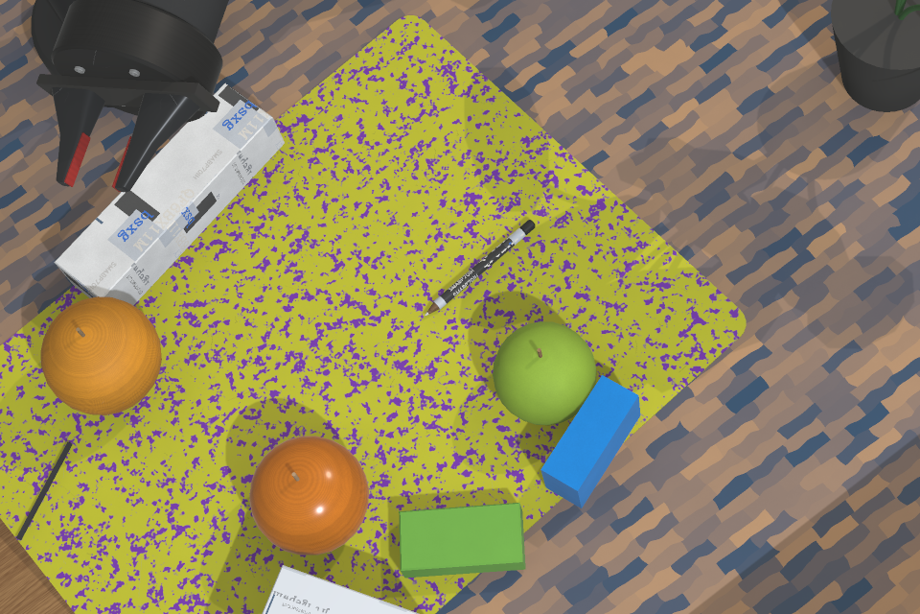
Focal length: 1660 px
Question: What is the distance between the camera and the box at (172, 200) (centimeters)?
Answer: 114.2 centimeters.

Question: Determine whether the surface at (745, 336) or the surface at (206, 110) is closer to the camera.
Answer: The surface at (206, 110).

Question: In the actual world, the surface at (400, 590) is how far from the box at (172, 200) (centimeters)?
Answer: 31.1 centimeters.

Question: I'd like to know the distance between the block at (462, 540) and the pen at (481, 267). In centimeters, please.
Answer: 19.4 centimeters.

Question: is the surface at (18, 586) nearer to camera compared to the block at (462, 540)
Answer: No.

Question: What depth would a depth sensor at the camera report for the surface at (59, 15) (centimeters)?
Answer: 118.0 centimeters.

